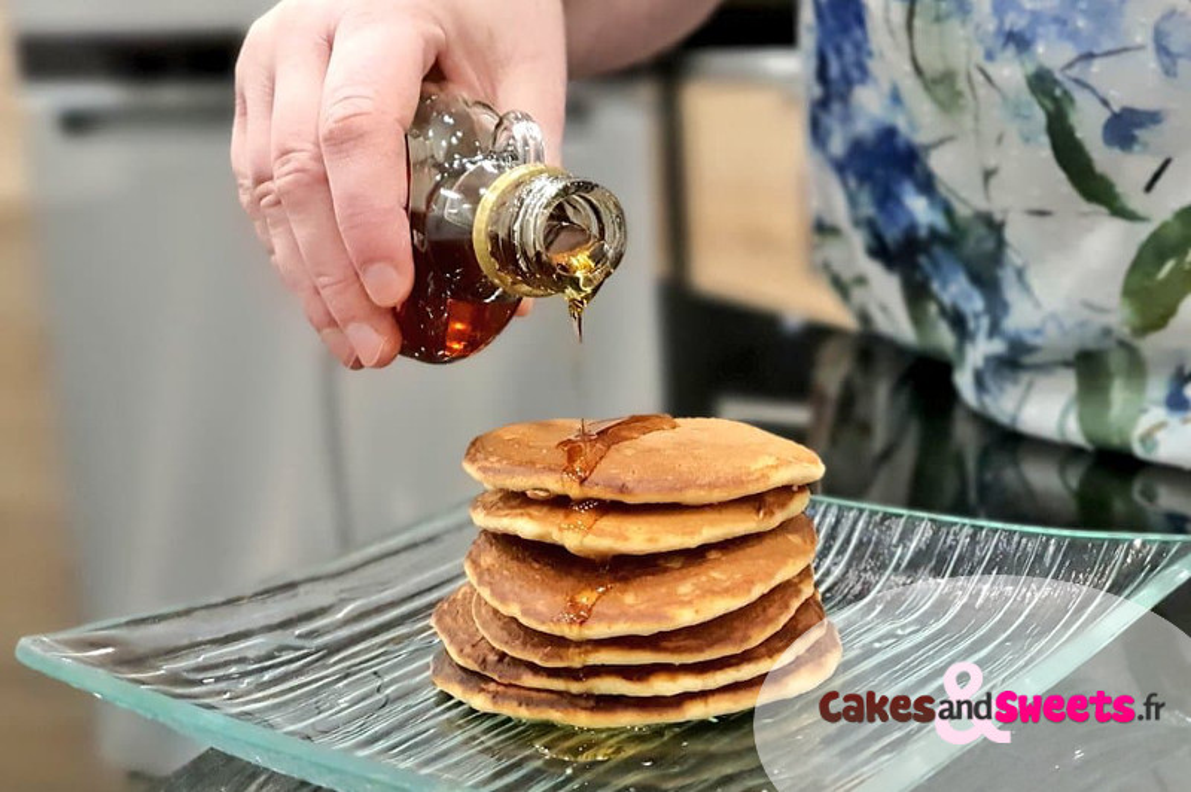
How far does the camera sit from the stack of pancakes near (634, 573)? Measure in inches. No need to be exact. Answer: 23 in
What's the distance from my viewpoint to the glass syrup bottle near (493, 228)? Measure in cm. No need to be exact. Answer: 60 cm
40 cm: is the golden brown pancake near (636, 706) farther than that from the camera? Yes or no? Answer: Yes
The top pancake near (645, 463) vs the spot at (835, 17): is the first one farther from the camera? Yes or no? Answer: No
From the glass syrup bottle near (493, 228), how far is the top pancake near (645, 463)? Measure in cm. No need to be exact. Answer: 8 cm
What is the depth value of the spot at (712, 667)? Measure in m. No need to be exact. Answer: 0.59 m
